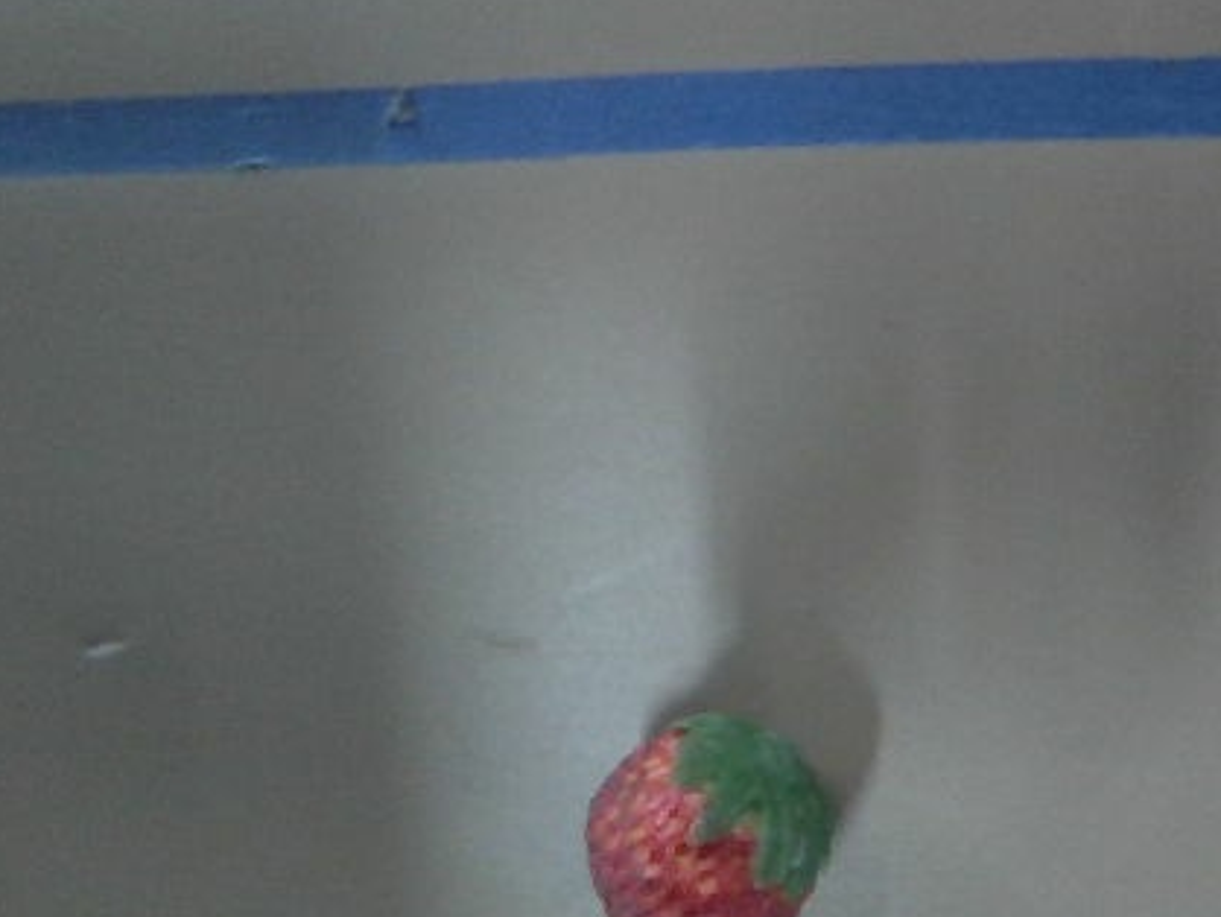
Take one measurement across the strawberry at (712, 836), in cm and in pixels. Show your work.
Real size ≈ 3.2 cm
Endpoints: (588, 836), (831, 836)
Size in pixels = 831 - 588 = 243 px
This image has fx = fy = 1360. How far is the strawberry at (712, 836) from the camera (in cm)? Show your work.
Distance = focal length · real size / size in pixels = 1360 · 3.2 / 243 = 17.9 cm
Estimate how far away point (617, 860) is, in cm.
17.5
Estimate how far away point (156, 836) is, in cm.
20.6
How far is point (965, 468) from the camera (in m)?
0.18
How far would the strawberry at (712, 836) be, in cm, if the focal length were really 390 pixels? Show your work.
Distance = focal length · real size / size in pixels = 390 · 3.2 / 243 = 5.1 cm
